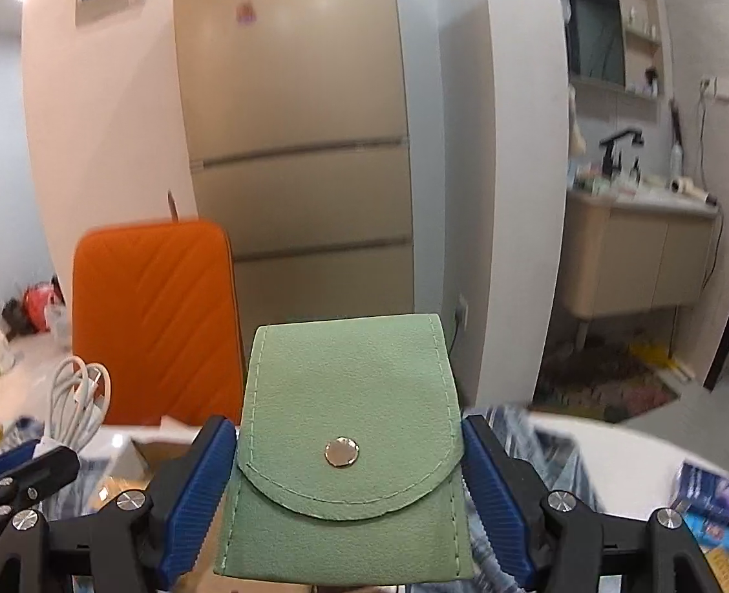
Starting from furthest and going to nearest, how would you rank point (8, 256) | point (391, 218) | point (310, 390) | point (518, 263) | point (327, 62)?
1. point (8, 256)
2. point (518, 263)
3. point (391, 218)
4. point (327, 62)
5. point (310, 390)

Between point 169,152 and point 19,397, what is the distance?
5.181 feet

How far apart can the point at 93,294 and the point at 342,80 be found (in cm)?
66.8

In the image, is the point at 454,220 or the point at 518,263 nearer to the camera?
the point at 518,263

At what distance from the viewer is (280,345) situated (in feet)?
0.470

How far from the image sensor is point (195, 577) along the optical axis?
219 millimetres

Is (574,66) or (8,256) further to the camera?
(8,256)

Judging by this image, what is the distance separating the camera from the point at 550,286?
114.4cm

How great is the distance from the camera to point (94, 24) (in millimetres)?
978

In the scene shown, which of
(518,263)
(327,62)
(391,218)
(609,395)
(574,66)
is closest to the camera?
(327,62)

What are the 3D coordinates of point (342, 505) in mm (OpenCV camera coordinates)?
(-5, 57, 98)

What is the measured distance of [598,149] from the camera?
138.0 cm

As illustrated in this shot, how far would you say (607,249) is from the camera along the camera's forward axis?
1090 millimetres

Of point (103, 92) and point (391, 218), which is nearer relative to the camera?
point (391, 218)

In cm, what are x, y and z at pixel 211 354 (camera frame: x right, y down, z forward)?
(-21.3, 7.9, 52.1)

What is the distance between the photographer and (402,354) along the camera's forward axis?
0.445 feet

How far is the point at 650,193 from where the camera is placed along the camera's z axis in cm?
117.7

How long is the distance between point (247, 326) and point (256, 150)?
1.474 feet

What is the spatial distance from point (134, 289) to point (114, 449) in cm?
28.3

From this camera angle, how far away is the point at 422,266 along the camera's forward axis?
1.570 meters

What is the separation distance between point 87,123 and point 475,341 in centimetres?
164.9

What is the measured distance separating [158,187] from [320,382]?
146.0 centimetres

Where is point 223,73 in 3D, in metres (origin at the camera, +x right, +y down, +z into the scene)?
(-0.308, -0.505, 0.749)
